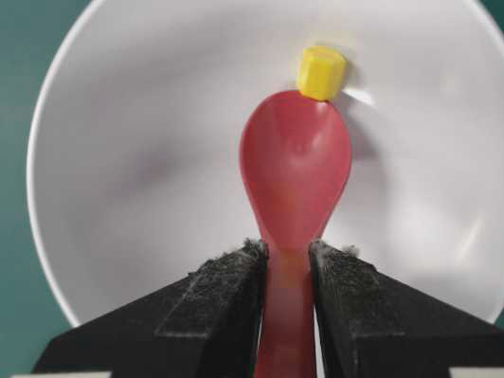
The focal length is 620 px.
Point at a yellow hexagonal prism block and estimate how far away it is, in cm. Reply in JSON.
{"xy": [322, 72], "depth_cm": 20.8}
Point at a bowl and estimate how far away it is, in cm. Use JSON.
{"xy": [123, 142], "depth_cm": 21.4}
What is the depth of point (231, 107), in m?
0.23
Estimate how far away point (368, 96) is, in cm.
23.4
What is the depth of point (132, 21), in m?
0.20
